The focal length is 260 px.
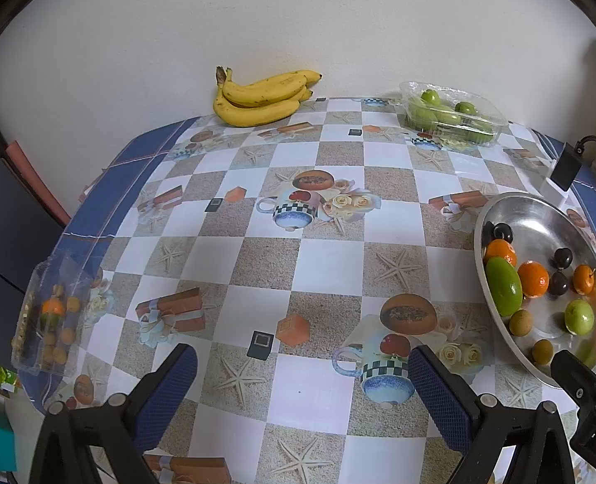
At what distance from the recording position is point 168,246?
0.304 meters

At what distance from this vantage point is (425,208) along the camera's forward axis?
271 mm

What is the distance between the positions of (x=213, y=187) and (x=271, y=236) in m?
0.142

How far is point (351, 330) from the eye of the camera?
0.206 metres

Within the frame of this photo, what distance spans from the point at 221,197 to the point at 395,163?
0.242m

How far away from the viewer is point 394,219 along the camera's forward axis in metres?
0.269

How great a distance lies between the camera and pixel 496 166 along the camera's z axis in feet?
0.991

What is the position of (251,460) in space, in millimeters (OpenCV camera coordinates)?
(-39, 176, 148)

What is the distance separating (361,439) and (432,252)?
0.190 meters

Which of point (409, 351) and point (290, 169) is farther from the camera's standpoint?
point (290, 169)

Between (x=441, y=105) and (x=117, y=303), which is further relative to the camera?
(x=441, y=105)

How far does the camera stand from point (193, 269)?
0.900 ft

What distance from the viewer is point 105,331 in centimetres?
24.3

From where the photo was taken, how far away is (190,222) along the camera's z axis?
32.1 centimetres

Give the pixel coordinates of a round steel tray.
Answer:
(545,215)

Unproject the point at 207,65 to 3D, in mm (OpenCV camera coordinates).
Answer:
(-203, -409, 452)

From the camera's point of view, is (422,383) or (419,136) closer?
(422,383)

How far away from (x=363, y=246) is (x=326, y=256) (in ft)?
0.128
